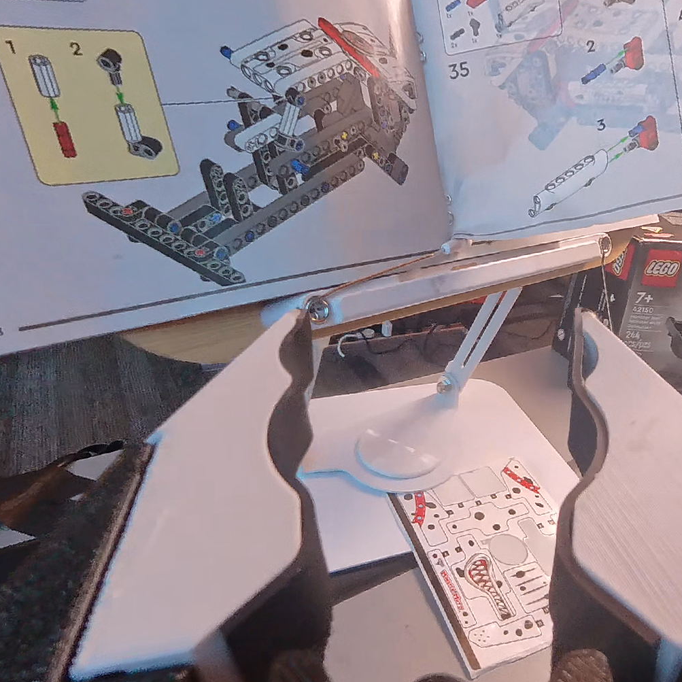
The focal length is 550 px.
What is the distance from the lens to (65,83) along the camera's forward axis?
0.667ft

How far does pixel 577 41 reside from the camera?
0.241 meters

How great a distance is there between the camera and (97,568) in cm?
7.7

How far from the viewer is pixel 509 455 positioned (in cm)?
38.0

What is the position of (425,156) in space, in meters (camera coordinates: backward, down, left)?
(-0.260, -0.086, -0.045)

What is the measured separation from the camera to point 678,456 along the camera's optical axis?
0.256 feet

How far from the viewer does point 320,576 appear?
0.076m

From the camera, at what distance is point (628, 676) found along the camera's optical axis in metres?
0.060

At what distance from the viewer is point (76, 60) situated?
0.204 meters

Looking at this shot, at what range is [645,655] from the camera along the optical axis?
2.24 inches
